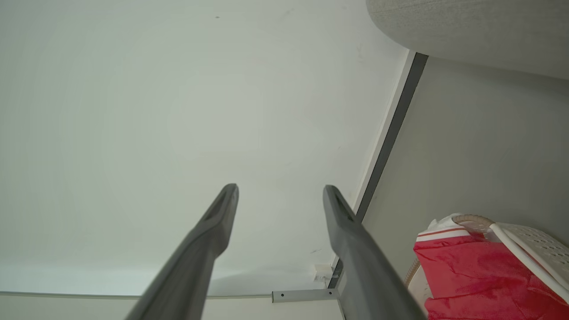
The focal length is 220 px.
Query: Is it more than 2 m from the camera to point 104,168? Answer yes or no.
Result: no
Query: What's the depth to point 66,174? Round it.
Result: approximately 0.70 m
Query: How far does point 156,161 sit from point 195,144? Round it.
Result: approximately 0.15 m
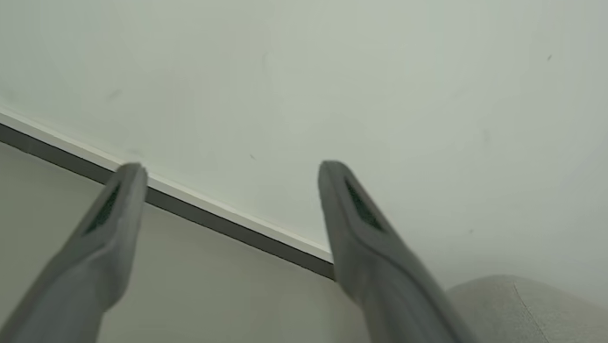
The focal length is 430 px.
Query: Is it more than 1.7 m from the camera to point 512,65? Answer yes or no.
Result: no
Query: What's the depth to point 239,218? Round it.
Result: approximately 0.86 m
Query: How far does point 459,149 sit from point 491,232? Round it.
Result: approximately 0.23 m
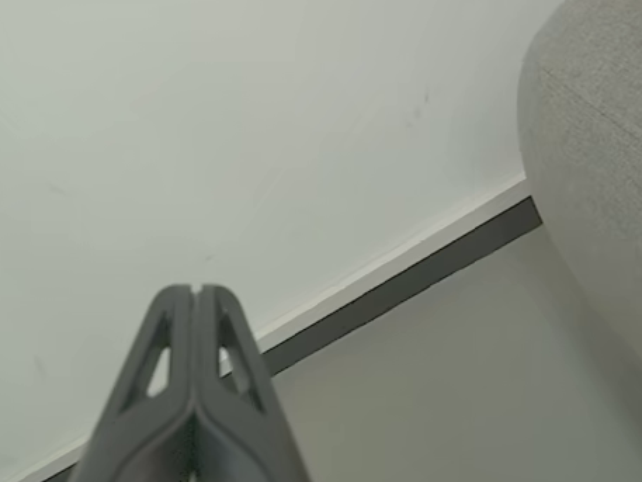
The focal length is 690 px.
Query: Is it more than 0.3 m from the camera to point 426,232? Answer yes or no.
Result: yes
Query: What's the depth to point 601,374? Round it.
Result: approximately 0.66 m
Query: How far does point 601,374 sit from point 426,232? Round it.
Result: approximately 0.25 m
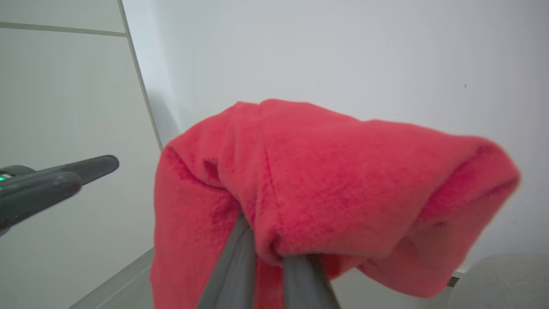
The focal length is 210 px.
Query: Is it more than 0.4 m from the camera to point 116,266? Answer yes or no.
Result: yes
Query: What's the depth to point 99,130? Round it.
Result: approximately 0.62 m
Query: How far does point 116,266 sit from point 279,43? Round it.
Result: approximately 0.90 m
